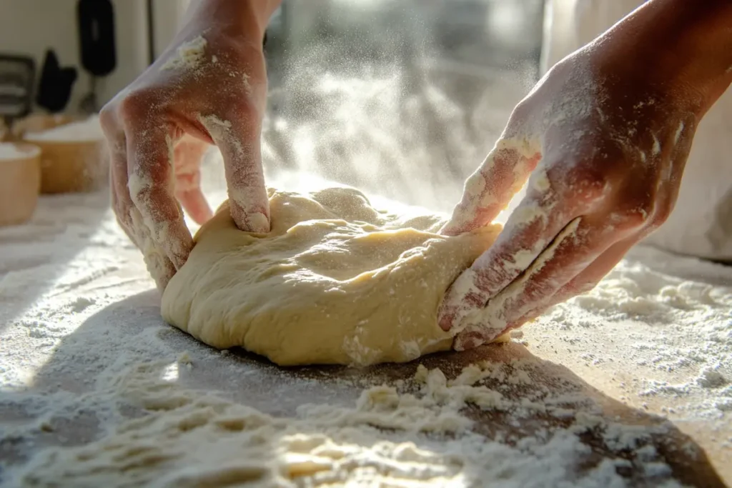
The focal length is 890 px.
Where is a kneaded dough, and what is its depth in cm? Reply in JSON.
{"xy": [323, 281], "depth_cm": 60.3}
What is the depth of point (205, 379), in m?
0.57
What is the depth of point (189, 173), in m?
0.79
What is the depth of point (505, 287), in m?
0.58
